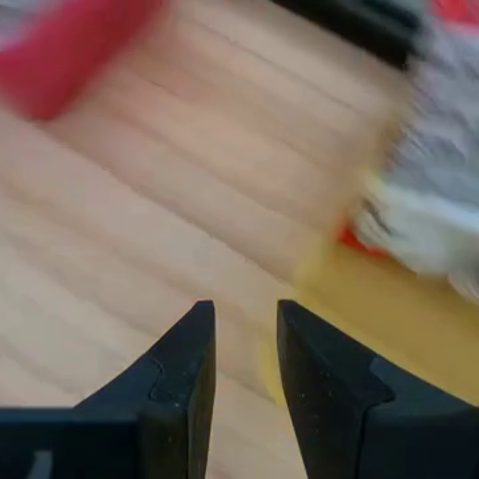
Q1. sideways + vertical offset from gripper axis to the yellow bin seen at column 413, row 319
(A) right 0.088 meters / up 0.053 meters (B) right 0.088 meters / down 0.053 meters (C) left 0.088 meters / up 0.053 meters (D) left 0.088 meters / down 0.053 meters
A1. (B) right 0.088 meters / down 0.053 meters

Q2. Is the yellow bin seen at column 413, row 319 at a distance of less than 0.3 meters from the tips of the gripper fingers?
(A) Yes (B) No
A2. (A) Yes

